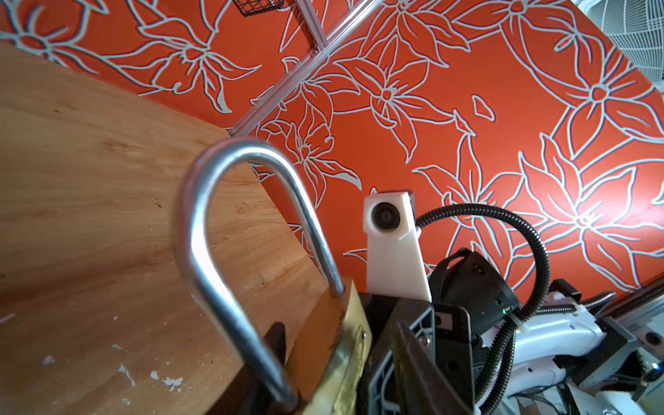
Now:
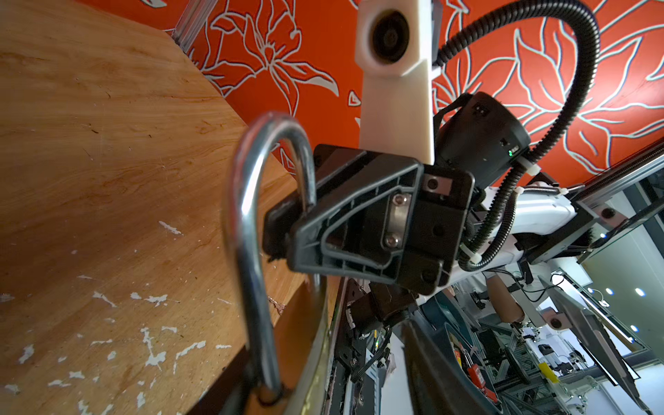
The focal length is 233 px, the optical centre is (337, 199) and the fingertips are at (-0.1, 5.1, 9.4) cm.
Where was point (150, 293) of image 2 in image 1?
[168, 374]
